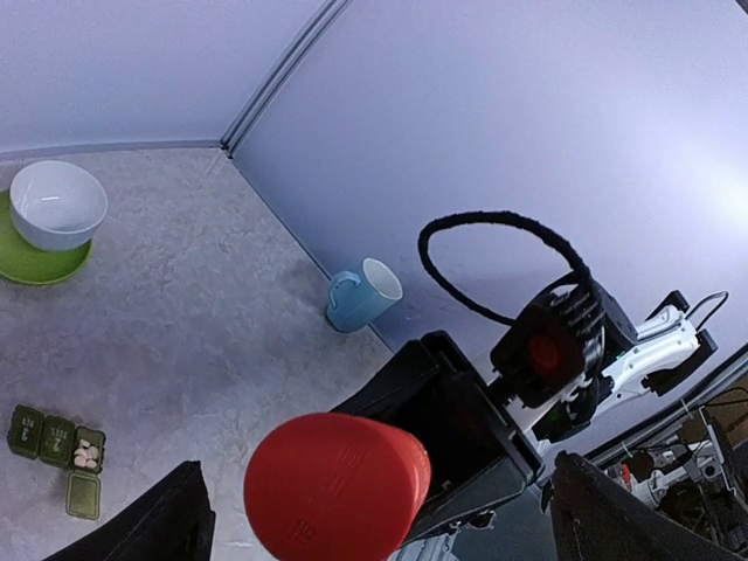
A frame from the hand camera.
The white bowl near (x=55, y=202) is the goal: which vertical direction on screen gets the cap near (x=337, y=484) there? up
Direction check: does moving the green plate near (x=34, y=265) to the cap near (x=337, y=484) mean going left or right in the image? right
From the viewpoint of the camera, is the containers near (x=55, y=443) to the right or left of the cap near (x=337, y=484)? left
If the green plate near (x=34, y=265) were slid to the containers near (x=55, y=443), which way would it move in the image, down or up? down
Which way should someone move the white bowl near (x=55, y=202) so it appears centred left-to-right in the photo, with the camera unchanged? right
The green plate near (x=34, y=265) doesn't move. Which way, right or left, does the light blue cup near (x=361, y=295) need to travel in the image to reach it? left
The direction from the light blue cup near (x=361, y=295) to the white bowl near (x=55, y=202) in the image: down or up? up
